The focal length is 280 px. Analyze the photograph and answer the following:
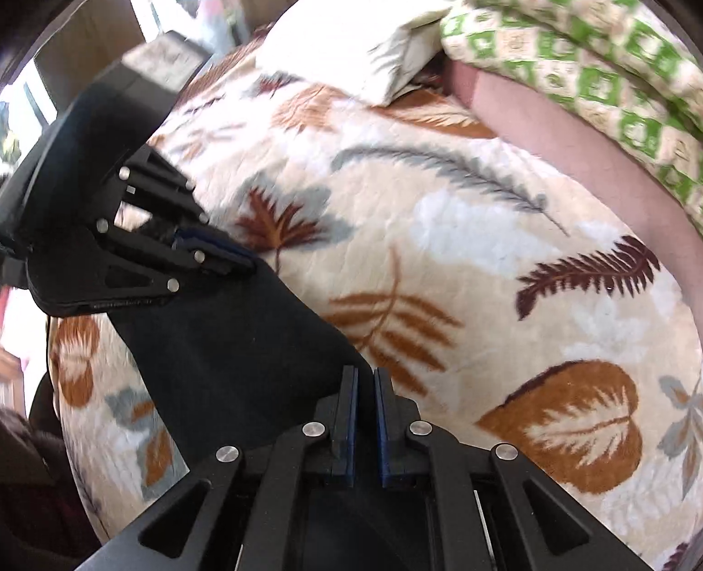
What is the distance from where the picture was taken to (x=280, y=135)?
12.73 inches

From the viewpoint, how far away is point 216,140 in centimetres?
34.3

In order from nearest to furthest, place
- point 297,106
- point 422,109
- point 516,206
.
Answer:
point 516,206, point 422,109, point 297,106

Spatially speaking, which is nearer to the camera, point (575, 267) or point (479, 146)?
point (575, 267)

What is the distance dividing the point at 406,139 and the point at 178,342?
30.6 cm

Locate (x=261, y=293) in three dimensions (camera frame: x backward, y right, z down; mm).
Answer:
(-161, -53, 5)

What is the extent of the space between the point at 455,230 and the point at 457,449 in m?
0.193

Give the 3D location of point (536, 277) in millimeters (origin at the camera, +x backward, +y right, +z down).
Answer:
(-191, 148, -8)

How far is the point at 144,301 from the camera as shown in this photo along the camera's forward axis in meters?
0.105

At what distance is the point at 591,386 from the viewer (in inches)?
5.57

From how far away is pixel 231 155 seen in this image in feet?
1.026

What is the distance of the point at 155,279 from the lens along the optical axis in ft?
0.365

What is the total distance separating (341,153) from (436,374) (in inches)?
9.70

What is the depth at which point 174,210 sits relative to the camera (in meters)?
0.147

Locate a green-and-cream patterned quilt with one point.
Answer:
(606, 64)

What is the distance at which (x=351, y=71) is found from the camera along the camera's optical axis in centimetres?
31.3

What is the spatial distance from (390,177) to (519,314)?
174 mm

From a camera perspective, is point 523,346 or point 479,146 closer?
point 523,346

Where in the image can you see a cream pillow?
(355,47)

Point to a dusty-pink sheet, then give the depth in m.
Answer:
(560, 138), 0.228 m
